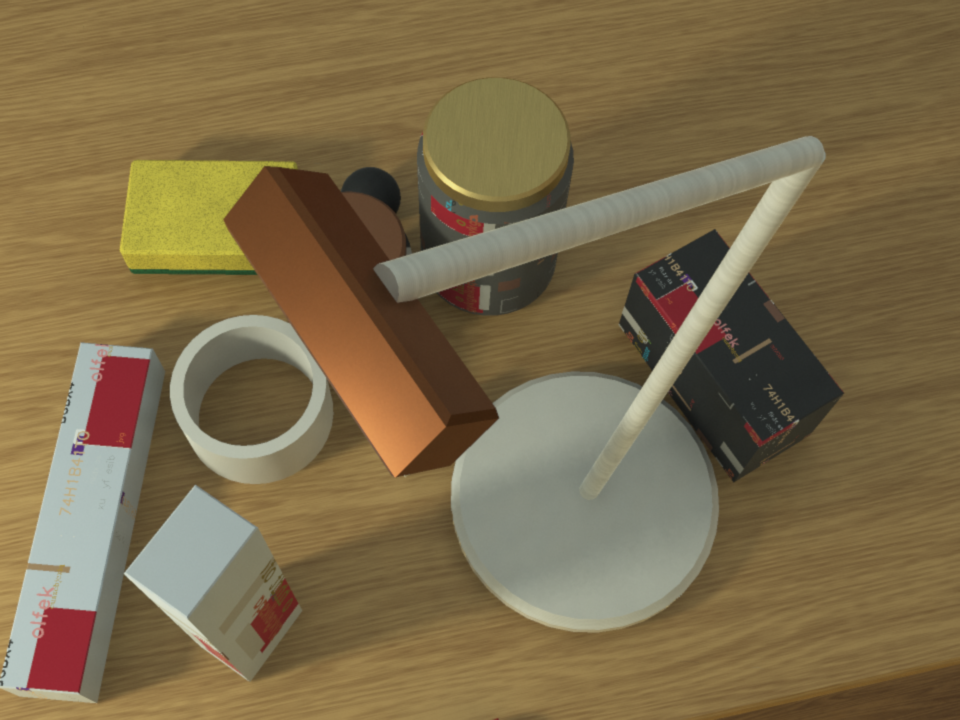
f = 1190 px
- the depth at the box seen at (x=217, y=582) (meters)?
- 0.520 metres
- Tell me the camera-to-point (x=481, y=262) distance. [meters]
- 0.330 metres
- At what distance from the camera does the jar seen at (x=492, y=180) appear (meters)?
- 0.647 metres
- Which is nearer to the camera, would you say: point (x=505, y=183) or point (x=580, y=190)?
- point (x=505, y=183)
